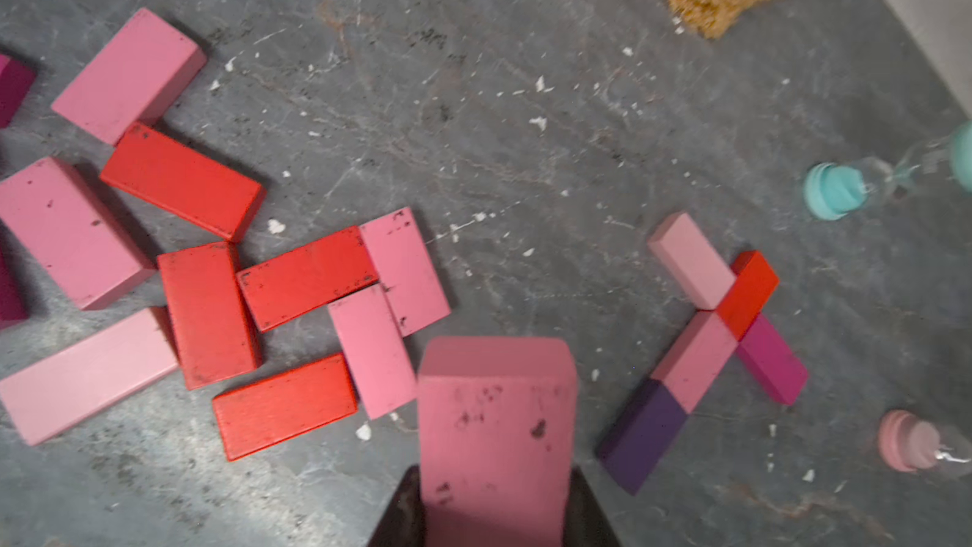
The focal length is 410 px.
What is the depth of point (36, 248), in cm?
17.7
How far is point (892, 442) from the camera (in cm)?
32.6
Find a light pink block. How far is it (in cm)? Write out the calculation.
Location: (691, 260)
Endpoints: (661, 222), (722, 299)
Size in the image = √((722 - 661)² + (299 - 222)²) = 98 px
Physical size ≈ 6.4 cm
Distance from the camera = focal length · physical size / size in the image = 410 · 6.4 / 98 = 26.8 cm
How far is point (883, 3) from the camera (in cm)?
38.7
